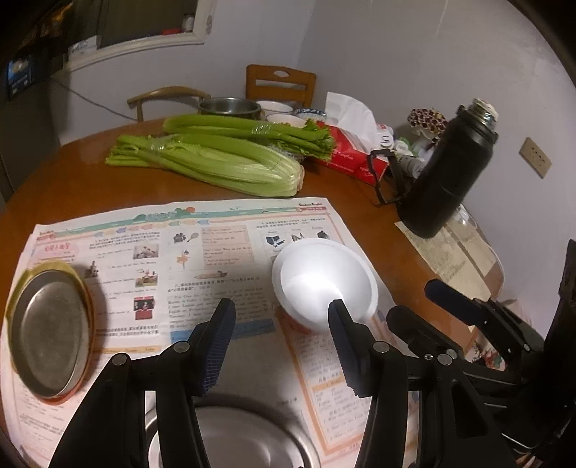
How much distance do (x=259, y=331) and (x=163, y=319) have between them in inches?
3.87

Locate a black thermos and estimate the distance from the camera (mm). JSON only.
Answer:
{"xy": [450, 173], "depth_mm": 280}

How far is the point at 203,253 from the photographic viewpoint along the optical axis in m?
0.253

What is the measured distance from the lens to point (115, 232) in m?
0.239

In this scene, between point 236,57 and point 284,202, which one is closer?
point 284,202

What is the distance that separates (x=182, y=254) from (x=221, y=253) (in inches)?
1.87

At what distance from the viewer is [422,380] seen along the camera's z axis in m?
0.061

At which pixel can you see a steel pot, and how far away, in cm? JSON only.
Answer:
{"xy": [230, 106], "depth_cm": 50.2}

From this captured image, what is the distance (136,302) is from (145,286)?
0.070ft

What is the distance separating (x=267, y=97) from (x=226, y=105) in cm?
64.1

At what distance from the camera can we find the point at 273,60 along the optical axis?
1.006 metres

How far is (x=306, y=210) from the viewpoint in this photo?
0.347 m

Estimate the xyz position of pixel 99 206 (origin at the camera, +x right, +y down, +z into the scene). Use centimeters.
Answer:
(-29.7, -6.4, 26.1)

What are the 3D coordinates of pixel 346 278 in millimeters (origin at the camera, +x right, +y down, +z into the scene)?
(70, 35, 240)

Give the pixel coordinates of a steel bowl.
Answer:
(230, 443)

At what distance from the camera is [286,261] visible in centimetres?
21.5

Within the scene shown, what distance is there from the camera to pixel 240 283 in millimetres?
241

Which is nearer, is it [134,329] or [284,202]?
[134,329]

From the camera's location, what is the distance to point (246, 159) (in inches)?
12.76

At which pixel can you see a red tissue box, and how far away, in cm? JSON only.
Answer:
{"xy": [353, 155], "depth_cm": 41.2}

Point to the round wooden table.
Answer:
(72,180)

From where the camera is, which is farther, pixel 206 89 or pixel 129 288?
pixel 206 89
